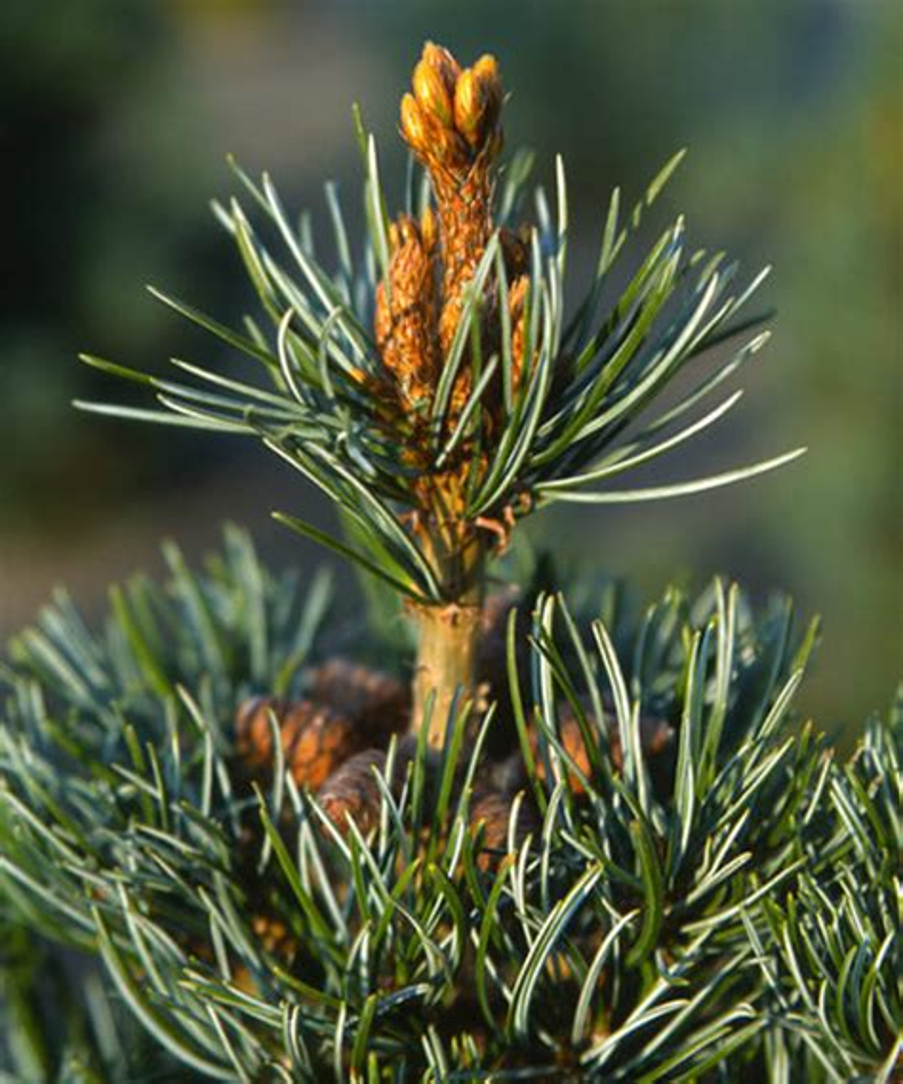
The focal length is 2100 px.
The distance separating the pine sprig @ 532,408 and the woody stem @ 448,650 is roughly 4.2 cm.
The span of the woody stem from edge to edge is 0.8 cm.
